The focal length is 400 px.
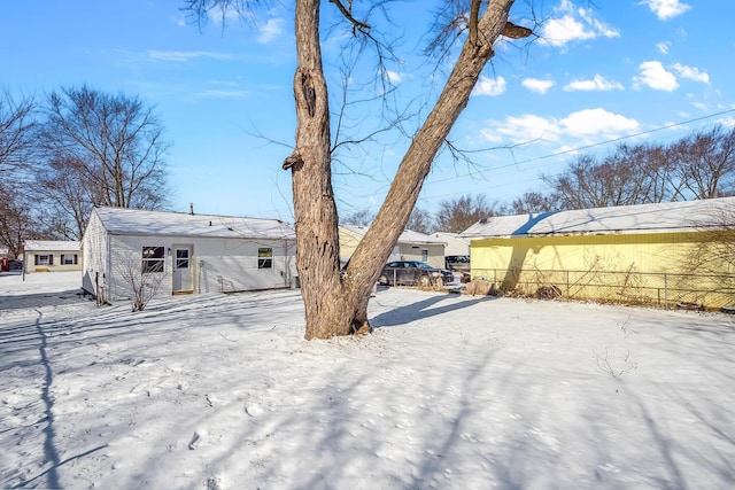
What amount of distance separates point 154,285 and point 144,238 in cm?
192

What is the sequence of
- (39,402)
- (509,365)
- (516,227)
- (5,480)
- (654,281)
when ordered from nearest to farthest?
1. (5,480)
2. (39,402)
3. (509,365)
4. (654,281)
5. (516,227)

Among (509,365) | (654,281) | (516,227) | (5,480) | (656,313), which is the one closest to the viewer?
(5,480)

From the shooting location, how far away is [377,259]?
6.66 meters

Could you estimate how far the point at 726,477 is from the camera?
2.89 meters

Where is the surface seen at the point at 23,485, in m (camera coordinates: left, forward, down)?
(2.16, 2.48, 1.51)

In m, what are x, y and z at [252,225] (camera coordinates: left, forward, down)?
(5.62, 19.25, -0.95)

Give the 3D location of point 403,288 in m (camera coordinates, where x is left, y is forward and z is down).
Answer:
(-1.75, 19.09, 2.11)

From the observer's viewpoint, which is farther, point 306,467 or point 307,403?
point 307,403

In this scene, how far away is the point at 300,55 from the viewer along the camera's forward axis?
6762mm

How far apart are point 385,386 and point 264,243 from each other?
14.7m

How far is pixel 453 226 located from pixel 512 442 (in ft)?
190

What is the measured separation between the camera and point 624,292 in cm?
1392

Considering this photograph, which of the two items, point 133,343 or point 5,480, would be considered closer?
point 5,480

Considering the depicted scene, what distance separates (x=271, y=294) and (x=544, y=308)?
10312 millimetres

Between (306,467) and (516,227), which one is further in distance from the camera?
(516,227)

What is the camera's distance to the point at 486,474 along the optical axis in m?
2.87

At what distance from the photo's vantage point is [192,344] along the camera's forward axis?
21.4 feet

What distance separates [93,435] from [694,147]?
39353mm

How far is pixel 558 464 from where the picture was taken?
305 centimetres

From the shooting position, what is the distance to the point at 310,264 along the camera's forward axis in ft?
21.1

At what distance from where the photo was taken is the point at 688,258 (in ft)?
41.9

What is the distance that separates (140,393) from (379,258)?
385 cm
